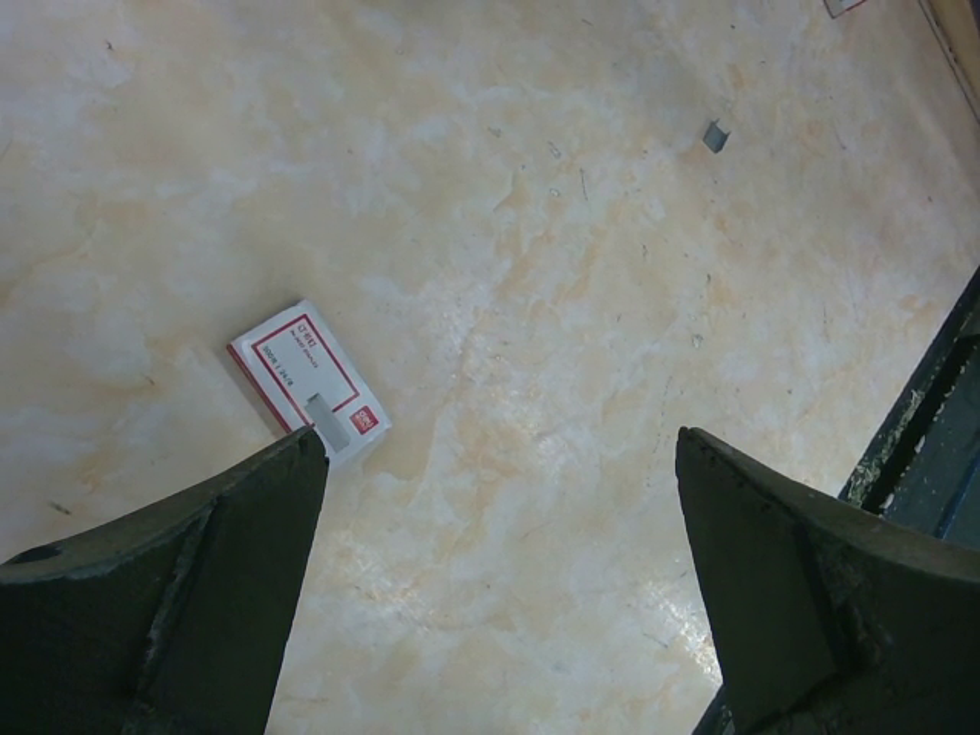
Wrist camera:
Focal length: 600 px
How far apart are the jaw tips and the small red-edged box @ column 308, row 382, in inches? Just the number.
5.3
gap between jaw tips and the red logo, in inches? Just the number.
5.1
